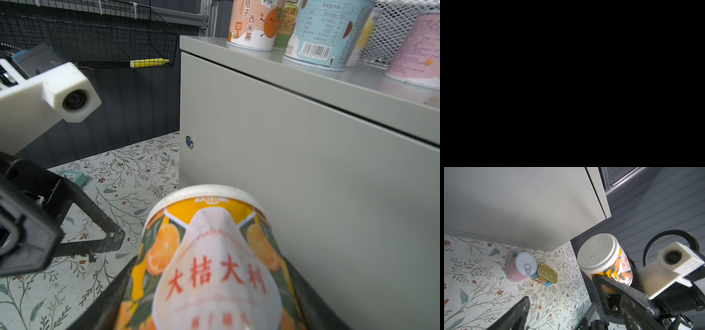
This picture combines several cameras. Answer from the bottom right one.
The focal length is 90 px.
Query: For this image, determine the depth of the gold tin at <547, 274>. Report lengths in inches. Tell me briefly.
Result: Along the camera's viewing axis, the gold tin at <547, 274> is 14.3 in out.
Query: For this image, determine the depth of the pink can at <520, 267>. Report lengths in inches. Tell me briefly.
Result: Along the camera's viewing axis, the pink can at <520, 267> is 10.7 in out.
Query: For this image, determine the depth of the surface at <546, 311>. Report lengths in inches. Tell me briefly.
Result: Along the camera's viewing axis, the surface at <546, 311> is 13.8 in out.
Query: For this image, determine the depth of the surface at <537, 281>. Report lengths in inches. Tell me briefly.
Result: Along the camera's viewing axis, the surface at <537, 281> is 14.3 in out.
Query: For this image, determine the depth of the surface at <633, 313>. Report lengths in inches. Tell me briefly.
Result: Along the camera's viewing axis, the surface at <633, 313> is 2.9 in out.
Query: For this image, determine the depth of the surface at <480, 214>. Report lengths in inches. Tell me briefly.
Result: Along the camera's viewing axis, the surface at <480, 214> is 7.8 in out.
